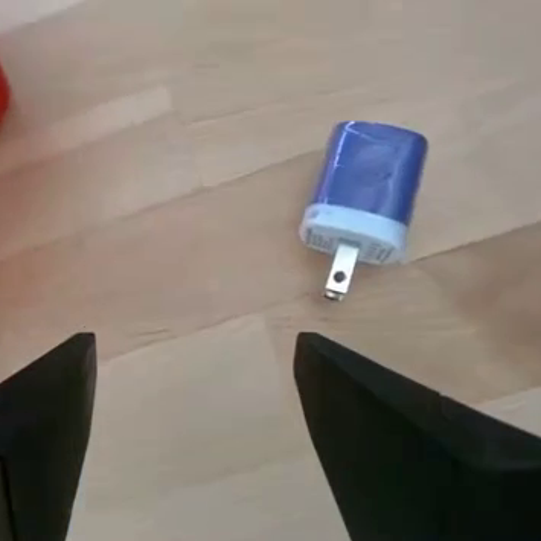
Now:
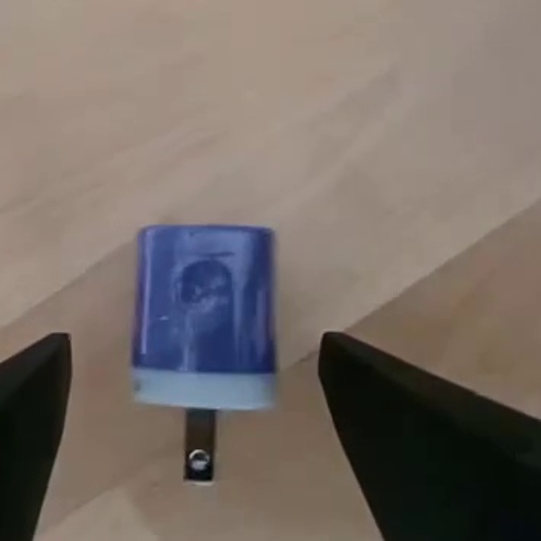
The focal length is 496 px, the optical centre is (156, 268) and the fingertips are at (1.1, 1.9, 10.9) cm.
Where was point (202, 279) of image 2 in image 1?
[375, 156]
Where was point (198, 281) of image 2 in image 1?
[373, 157]
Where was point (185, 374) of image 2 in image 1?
[349, 209]
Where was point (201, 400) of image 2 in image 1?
[357, 227]
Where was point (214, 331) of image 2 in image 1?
[375, 189]
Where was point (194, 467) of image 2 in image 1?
[329, 287]
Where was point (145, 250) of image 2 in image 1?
[341, 133]
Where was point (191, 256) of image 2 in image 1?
[372, 141]
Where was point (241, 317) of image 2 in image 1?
[395, 184]
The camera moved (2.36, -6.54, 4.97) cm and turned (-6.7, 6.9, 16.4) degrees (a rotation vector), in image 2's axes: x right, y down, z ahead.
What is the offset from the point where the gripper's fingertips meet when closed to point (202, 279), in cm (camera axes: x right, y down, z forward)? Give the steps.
Same point in image 1: (375, 156)
Lens distortion: small
Without the rotation = (375, 156) rotated by (6.7, -6.9, -16.4) degrees = (267, 50)
Disparity in y = 50 - 279 = -229 px
Pixels from centre = 50 - 268 = -218 px
Depth = (focal length * move down - pixels from centre * move ahead) / disparity = (496 * (-6.54) - (-218) * 4.97) / (-229) = (-3243.84 - (-1083.46)) / (-229) = -2160.38 / (-229) = 9.4 cm
Right of the camera = (x - centre x) * depth / focal length = (202 - 156) * 9.4 / 496 = 0.9 cm
Down from the camera = (y - centre y) * depth / focal length = (279 - 268) * 9.4 / 496 = 0.2 cm
Offset = (right, down, depth) - fingertips = (0.9, 0.2, 9.4) - (1.1, 1.9, 10.9) = (-0.2, -1.7, -1.5) cm
Between the fingers? no
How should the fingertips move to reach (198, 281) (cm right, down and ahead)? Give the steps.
Same point in image 1: (373, 157)
Lens distortion: small
Without the rotation = (373, 157) rotated by (6.7, -6.9, -16.4) degrees = (265, 52)
Disparity in y = 52 - 281 = -229 px
Pixels from centre = 52 - 268 = -216 px
Depth = (focal length * move down - pixels from centre * move ahead) / disparity = (496 * (-6.54) - (-216) * 4.97) / (-229) = (-3243.84 - (-1073.52)) / (-229) = -2170.32 / (-229) = 9.5 cm
Right of the camera = (x - centre x) * depth / focal length = (198 - 156) * 9.5 / 496 = 0.8 cm
Down from the camera = (y - centre y) * depth / focal length = (281 - 268) * 9.5 / 496 = 0.2 cm
Offset = (right, down, depth) - fingertips = (0.8, 0.2, 9.5) - (1.1, 1.9, 10.9) = (-0.3, -1.7, -1.4) cm
Between the fingers? no
